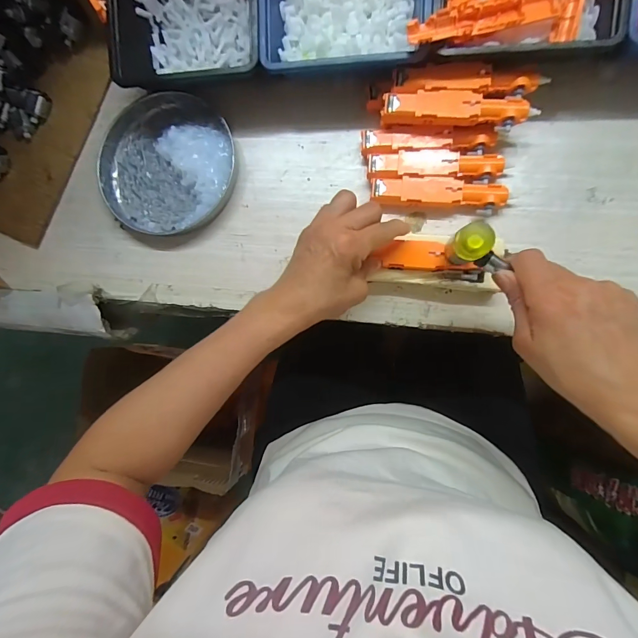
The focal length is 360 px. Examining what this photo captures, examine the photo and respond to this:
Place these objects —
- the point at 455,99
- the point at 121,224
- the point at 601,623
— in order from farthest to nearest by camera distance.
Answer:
1. the point at 121,224
2. the point at 455,99
3. the point at 601,623

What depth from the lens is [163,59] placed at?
1.222ft

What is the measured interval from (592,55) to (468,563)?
0.41 metres

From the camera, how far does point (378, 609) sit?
0.17m

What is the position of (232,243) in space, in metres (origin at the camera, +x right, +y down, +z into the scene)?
(-0.089, -0.078, 0.372)

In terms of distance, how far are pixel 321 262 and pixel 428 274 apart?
0.12m

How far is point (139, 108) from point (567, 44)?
401mm

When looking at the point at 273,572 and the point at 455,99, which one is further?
the point at 455,99

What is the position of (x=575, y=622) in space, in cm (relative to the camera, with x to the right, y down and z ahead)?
(12.2, 14.4, 17.2)

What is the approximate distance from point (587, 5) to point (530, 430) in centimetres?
53.4

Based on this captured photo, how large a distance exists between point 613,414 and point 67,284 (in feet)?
1.62

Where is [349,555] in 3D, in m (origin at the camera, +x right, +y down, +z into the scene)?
(0.015, 0.118, 0.181)

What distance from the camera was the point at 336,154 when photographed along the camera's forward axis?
362 mm

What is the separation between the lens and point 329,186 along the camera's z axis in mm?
361

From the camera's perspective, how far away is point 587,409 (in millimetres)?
225

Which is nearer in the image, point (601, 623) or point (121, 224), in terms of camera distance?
point (601, 623)

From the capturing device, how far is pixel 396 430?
0.38m

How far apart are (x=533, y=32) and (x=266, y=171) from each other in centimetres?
25.9

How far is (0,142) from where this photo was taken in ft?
1.28

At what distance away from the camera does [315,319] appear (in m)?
0.28

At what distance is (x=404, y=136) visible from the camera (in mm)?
335

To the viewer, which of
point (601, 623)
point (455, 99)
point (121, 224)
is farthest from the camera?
point (121, 224)

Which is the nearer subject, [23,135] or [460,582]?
[460,582]
